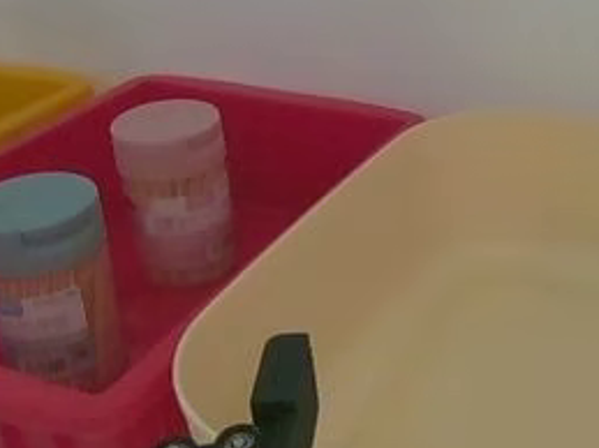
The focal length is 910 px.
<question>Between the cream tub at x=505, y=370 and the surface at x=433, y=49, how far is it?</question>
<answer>0.174 meters</answer>
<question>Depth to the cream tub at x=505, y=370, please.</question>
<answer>0.387 meters</answer>
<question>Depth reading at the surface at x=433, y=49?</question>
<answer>0.465 meters</answer>
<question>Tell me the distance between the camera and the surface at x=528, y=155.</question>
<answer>0.435 meters</answer>
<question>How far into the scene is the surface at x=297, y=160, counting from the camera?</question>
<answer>0.498 meters</answer>
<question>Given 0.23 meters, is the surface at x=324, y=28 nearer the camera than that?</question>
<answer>no</answer>
